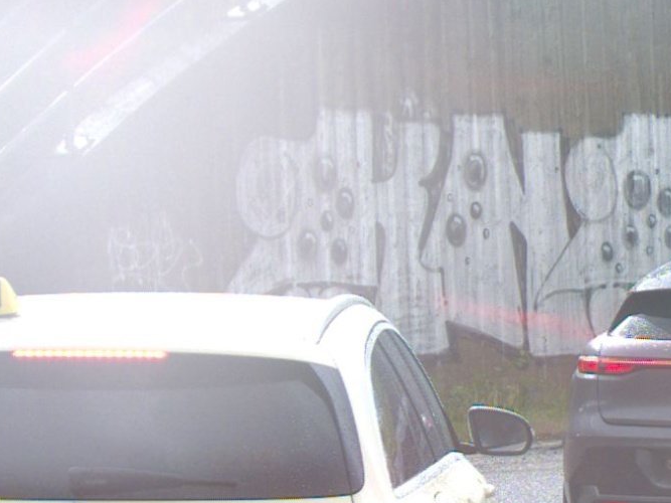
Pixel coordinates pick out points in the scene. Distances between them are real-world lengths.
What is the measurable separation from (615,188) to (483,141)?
5.11ft

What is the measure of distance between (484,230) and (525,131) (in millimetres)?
914

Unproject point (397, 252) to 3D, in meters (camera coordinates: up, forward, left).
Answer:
(0.00, 25.24, -0.45)

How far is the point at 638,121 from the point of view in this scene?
89.7 feet

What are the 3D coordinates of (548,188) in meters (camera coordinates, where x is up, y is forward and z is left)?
(0.48, 26.52, -1.64)

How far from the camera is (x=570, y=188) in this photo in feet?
87.9

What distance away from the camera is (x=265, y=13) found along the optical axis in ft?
80.8

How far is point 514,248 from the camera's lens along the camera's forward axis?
2632 cm

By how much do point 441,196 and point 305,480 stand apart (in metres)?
18.0

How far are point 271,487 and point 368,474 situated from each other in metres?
0.22

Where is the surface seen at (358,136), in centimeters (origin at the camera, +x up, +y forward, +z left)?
(83, 2502, -17)

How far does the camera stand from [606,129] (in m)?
27.1

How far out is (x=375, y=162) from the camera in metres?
25.1

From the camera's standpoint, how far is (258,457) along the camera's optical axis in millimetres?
7714

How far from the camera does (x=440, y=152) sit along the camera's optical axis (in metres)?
25.7

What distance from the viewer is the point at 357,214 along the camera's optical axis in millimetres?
24976
